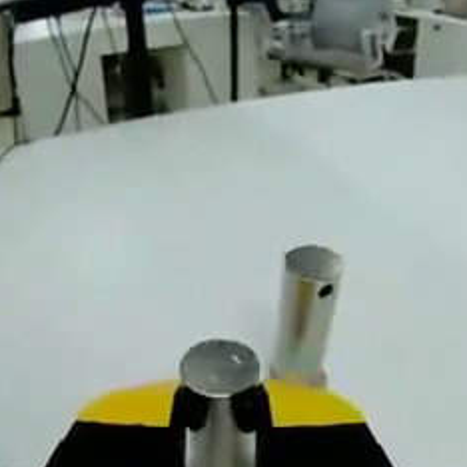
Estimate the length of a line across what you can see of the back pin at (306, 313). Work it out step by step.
Physical span ≈ 1.8 cm
Edges: (280, 310), (332, 317)
Span in pixels = √((332 - 280)² + (317 - 310)²) = 52 px
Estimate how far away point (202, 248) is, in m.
0.25
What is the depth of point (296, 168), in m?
0.35
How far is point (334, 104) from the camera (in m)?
0.51
